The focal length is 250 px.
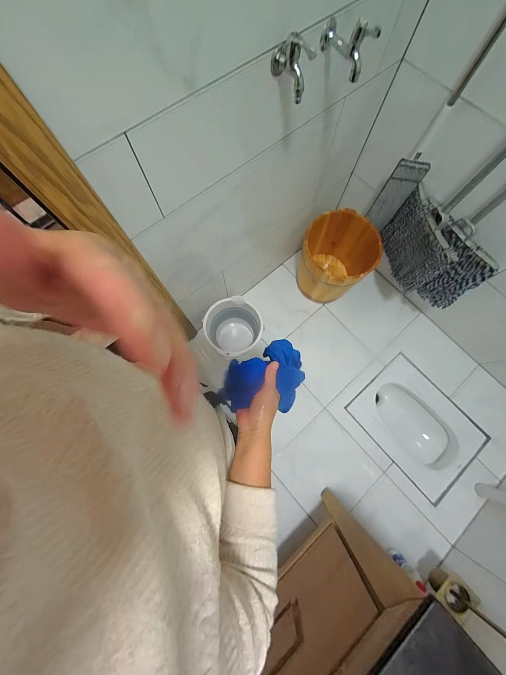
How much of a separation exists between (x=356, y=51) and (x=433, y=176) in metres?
0.626

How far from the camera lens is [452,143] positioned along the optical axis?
0.840 metres

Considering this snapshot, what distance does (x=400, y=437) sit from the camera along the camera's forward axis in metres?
1.428

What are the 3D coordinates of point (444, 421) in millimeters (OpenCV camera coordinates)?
(1053, 459, 1348)

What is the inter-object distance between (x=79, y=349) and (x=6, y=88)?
0.324m

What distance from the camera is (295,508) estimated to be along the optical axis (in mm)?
1201

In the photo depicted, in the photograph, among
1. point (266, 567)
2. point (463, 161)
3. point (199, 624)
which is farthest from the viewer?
point (463, 161)

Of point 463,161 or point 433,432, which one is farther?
point 433,432

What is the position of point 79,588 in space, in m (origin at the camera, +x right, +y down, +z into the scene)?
(-0.089, 0.128, 0.125)

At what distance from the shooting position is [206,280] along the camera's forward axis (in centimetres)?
99.7

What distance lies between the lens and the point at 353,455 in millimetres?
1252

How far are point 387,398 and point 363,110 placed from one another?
1381mm

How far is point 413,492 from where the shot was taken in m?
1.192

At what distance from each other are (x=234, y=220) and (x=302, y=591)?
4.021 ft

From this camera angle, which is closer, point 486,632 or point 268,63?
point 268,63

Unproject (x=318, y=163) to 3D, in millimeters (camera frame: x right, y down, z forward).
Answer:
(237, -629, 886)

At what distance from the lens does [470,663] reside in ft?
1.488

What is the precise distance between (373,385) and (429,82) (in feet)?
4.254

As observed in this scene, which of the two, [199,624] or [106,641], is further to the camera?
[199,624]

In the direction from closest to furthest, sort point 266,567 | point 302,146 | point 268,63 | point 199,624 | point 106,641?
point 106,641 < point 199,624 < point 266,567 < point 268,63 < point 302,146

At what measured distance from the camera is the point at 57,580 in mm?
123

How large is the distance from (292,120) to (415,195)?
645mm

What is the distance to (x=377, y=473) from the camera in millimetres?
1222
